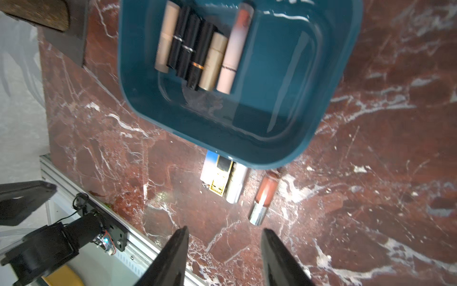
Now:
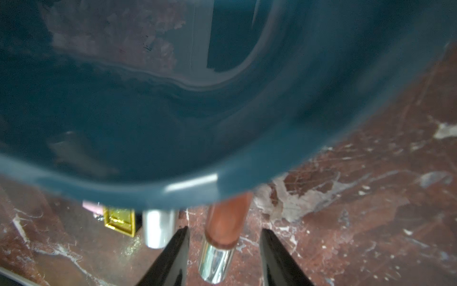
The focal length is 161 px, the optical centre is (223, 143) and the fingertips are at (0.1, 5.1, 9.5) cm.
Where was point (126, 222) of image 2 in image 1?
[219, 189]
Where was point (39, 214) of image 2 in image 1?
[161, 183]
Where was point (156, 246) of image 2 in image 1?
[231, 202]
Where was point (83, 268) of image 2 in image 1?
[173, 220]
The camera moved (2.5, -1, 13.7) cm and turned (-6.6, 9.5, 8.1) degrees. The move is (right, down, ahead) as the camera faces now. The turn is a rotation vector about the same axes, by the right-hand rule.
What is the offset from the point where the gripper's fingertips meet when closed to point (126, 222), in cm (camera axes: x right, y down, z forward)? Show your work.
Same point in image 1: (219, 189)
Lens distortion: small
With the camera's turn undone = (219, 189) rotated by (6.6, -9.5, -8.1) degrees = (198, 172)
Disparity in x = 198 − 126 = 72 px
Pixels from centre = 198 − 223 = -25 px
Depth = (focal length × move right − pixels from centre × move ahead) ÷ disparity = (161 × 2.5 − (-25) × 13.7) ÷ 72 = (402.5 − (-342.5)) ÷ 72 = 745 ÷ 72 = 10.3 cm
Right of the camera ≈ -6.2 cm
Down from the camera ≈ 4.7 cm
Offset = (right, down, depth) − fingertips = (-6.2, 4.7, 10.3) − (0.1, 5.1, 9.5) = (-6.3, -0.4, 0.8) cm
Between the fingers? no
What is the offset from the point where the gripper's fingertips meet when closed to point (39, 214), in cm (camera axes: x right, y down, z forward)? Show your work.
Same point in image 1: (161, 183)
Lens distortion: small
With the camera's turn undone = (161, 183) rotated by (6.6, -9.5, -8.1) degrees = (136, 177)
Disparity in x = 136 − 39 = 97 px
Pixels from centre = 136 − 223 = -87 px
Depth = (focal length × move right − pixels from centre × move ahead) ÷ disparity = (161 × 2.5 − (-87) × 13.7) ÷ 97 = (402.5 − (-1191.9)) ÷ 97 = 1594.4 ÷ 97 = 16.4 cm
Right of the camera ≈ -18.8 cm
Down from the camera ≈ 6.7 cm
Offset = (right, down, depth) − fingertips = (-18.8, 6.7, 16.4) − (0.1, 5.1, 9.5) = (-18.9, 1.6, 6.9) cm
Between the fingers? no
